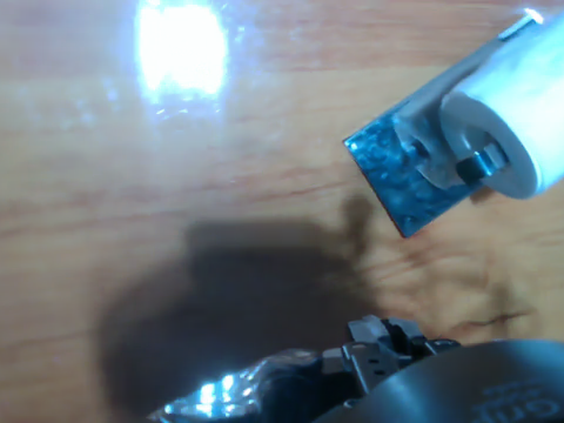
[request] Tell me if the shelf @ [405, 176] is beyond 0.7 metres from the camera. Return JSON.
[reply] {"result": false}
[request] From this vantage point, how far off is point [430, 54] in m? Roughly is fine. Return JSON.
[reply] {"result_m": 0.42}
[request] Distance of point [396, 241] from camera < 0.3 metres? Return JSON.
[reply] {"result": false}
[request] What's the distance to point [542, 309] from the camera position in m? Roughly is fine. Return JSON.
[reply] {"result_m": 0.47}
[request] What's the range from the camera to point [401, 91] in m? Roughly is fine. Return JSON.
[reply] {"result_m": 0.42}
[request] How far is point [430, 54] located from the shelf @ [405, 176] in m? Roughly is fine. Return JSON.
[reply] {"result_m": 0.10}
